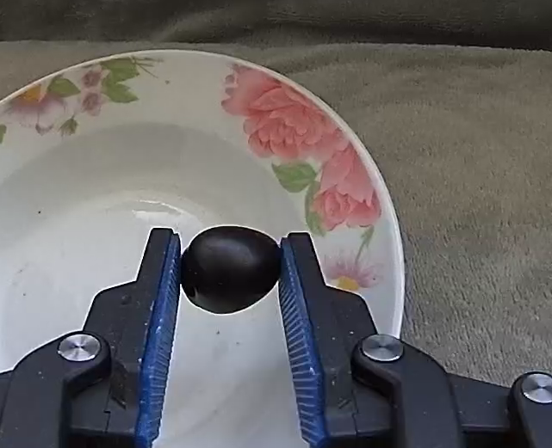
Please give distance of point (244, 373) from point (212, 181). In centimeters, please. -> Somewhere around 6.6 centimeters.
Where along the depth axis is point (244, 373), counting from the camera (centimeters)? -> Maybe 14.4 centimeters.
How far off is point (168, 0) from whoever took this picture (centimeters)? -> 24.4 centimeters.
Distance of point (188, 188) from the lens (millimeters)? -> I'd say 180 millimeters.
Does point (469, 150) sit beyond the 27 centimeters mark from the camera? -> No.
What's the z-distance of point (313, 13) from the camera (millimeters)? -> Somewhere near 230 millimeters.
